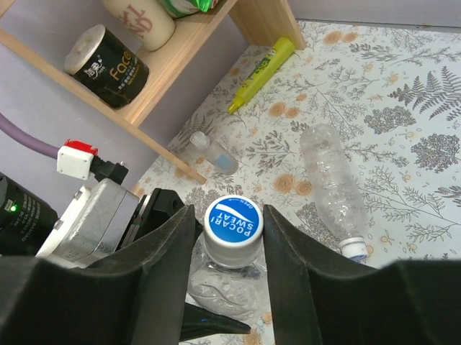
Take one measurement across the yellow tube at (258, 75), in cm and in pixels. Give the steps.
Actual size ≈ 20.9 cm
Opposite edges: (228, 110), (290, 41)
Size in pixels = √((290 − 228)² + (110 − 41)²) = 93 px
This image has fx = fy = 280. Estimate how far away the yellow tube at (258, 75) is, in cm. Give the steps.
Distance = focal length × actual size ÷ size in pixels = 280 × 20.9 ÷ 93 = 62.9 cm
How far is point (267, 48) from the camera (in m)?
0.720
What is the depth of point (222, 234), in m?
0.130
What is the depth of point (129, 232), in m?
0.205
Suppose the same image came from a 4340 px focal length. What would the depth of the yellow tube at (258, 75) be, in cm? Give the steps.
Distance = focal length × actual size ÷ size in pixels = 4340 × 20.9 ÷ 93 = 975.3 cm
